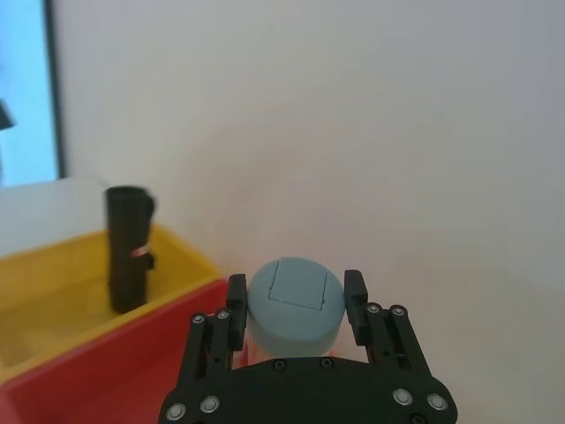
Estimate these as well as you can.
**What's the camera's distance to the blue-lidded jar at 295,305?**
About 0.160 metres.

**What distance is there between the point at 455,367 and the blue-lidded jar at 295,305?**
~0.252 metres

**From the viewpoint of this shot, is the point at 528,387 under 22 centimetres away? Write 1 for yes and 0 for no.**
0

